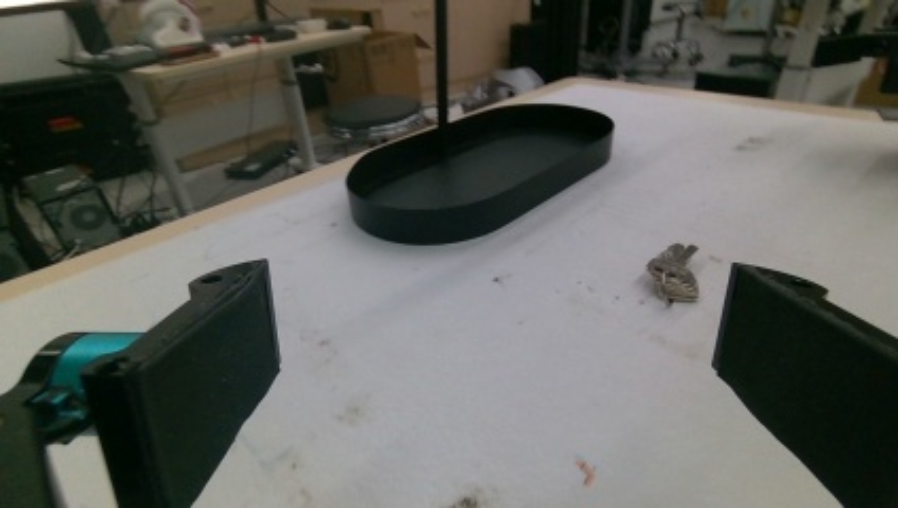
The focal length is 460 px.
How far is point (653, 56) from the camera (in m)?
3.57
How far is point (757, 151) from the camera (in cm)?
48.4
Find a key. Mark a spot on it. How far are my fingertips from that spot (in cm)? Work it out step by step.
Where the fingertips would meet: at (490, 280), depth ≈ 11.2 cm
Key: at (674, 276), depth ≈ 27.6 cm
Forward = object depth − fingertip depth = 27.6 − 11.2 = 16.4 cm
Right of the fingertips ≈ 12.7 cm
Down from the fingertips ≈ 0.7 cm
Distance = √(forward² + right² + down²) = √(16.4² + 12.7² + 0.7²) = 20.8 cm
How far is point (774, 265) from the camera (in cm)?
29.5
